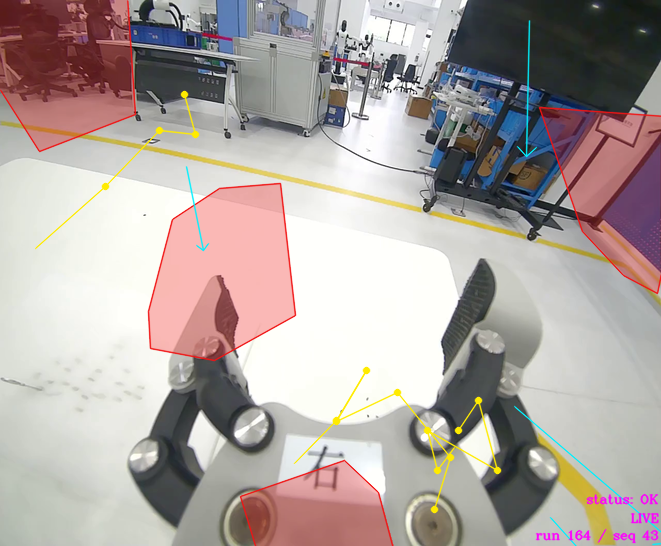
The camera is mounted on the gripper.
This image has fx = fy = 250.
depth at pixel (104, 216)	0.42 m.
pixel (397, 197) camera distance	2.20 m.
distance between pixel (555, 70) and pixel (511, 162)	0.68 m.
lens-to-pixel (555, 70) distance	1.51 m.
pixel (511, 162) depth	2.01 m.
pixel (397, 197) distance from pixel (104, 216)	2.10 m.
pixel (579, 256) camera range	1.86 m.
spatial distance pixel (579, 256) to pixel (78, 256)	2.82 m.
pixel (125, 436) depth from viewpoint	0.21 m.
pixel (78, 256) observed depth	0.35 m.
